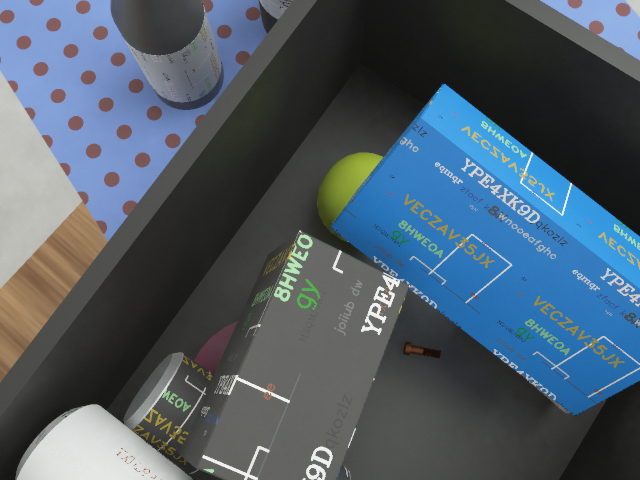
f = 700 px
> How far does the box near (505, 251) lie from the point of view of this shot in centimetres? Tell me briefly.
The depth is 35.2 cm.
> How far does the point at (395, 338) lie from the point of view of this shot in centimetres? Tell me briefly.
The depth is 49.3 cm.
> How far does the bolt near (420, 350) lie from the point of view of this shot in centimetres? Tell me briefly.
The depth is 48.4 cm.
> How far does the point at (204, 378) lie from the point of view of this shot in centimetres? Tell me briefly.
The depth is 39.7 cm.
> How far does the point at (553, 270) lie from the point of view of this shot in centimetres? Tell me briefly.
The depth is 34.7 cm.
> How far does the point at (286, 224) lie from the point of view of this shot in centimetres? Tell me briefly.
The depth is 51.0 cm.
